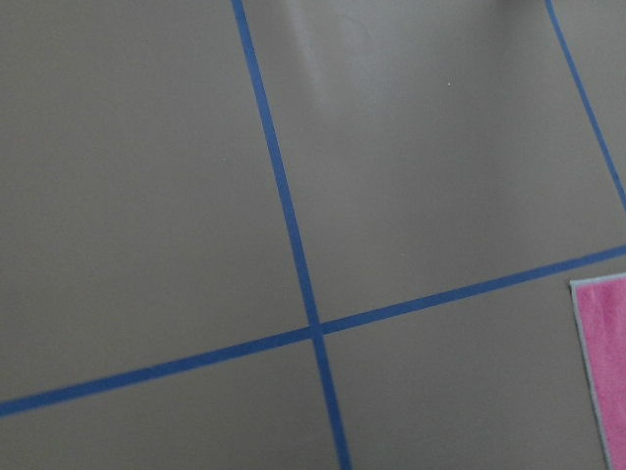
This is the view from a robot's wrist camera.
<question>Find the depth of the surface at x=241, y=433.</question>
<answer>Approx. 35.0 cm</answer>
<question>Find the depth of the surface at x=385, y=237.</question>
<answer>Approx. 42.7 cm</answer>
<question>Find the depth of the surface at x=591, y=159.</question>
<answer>Approx. 53.2 cm</answer>
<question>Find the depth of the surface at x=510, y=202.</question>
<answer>Approx. 48.1 cm</answer>
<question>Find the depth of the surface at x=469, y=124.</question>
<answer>Approx. 48.9 cm</answer>
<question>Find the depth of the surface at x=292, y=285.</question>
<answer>Approx. 38.9 cm</answer>
